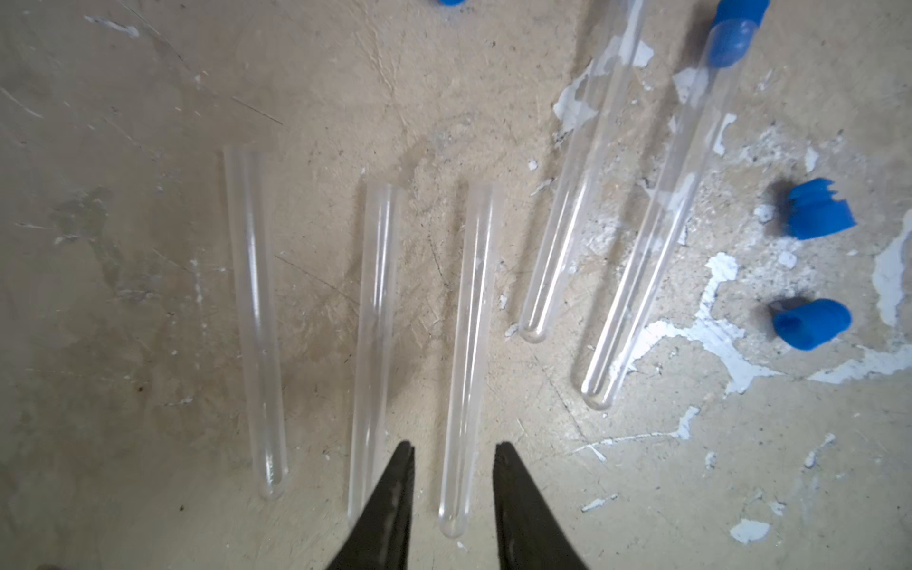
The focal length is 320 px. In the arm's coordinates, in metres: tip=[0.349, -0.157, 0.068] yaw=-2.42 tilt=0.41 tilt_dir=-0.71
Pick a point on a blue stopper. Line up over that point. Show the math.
Blue stopper: pixel (809, 325)
Where the gripper would land: (462, 389)
Offset right in the image ≈ 0.141 m
Offset up in the image ≈ 0.030 m
Image right, in the arm's axes = (cos(yaw), sin(yaw)) = (cos(-2.42), sin(-2.42)) = (-0.751, -0.661)
Image up, in the arm's axes = (-sin(yaw), cos(yaw)) = (0.661, -0.751)
Move = offset right * image right + offset up * image up = 0.141 * (-0.751, -0.661) + 0.030 * (0.661, -0.751) = (-0.086, -0.116) m
Goal = tip + move = (0.349, -0.157) + (-0.086, -0.116) = (0.263, -0.273) m
Distance to move = sqrt((-0.086)^2 + (-0.116)^2) = 0.144 m
Lined up before the move (within 0.02 m)? 0.144 >= 0.02, so no
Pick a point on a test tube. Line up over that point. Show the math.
Test tube: pixel (600, 111)
Where the gripper would land: (462, 389)
Offset right in the image ≈ 0.060 m
Offset up in the image ≈ 0.114 m
Image right, in the arm's axes = (cos(yaw), sin(yaw)) = (cos(-2.42), sin(-2.42)) = (-0.751, -0.661)
Image up, in the arm's axes = (-sin(yaw), cos(yaw)) = (0.661, -0.751)
Move = offset right * image right + offset up * image up = 0.060 * (-0.751, -0.661) + 0.114 * (0.661, -0.751) = (0.030, -0.125) m
Goal = tip + move = (0.349, -0.157) + (0.030, -0.125) = (0.379, -0.282) m
Distance to move = sqrt(0.030^2 + (-0.125)^2) = 0.129 m
Lined up before the move (within 0.02 m)? 0.129 >= 0.02, so no
